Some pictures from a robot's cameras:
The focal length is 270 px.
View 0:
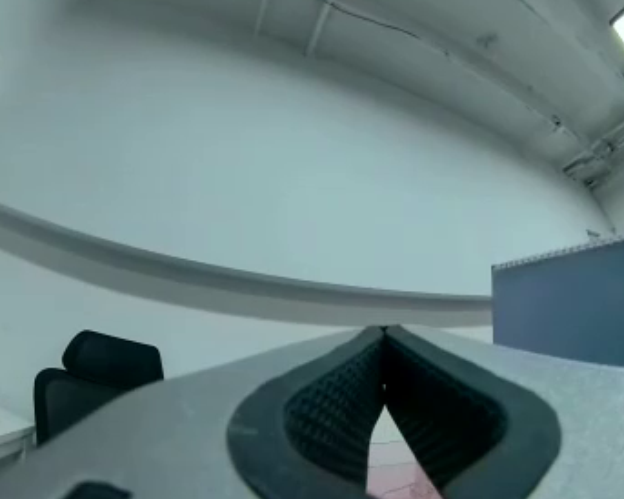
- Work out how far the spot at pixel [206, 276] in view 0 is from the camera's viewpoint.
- That's 4.0 ft.
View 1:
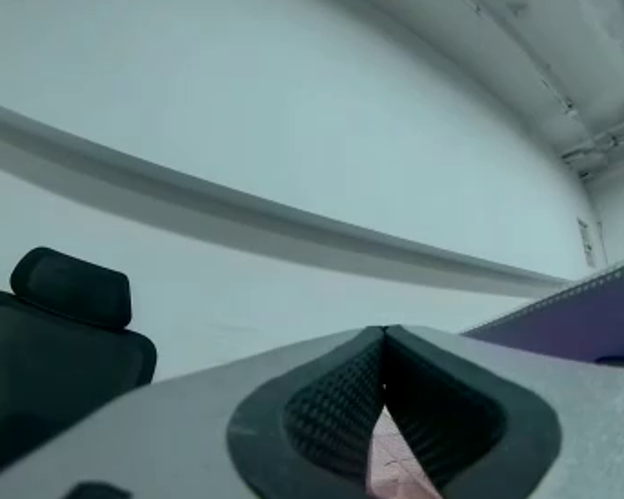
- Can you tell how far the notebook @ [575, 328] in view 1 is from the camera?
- The depth is 0.6 ft.
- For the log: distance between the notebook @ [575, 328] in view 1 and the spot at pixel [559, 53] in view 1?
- My estimate is 9.6 ft.
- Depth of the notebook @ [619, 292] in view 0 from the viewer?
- Its depth is about 0.5 ft.
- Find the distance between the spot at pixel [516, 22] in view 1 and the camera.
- Depth: 4.4 ft.
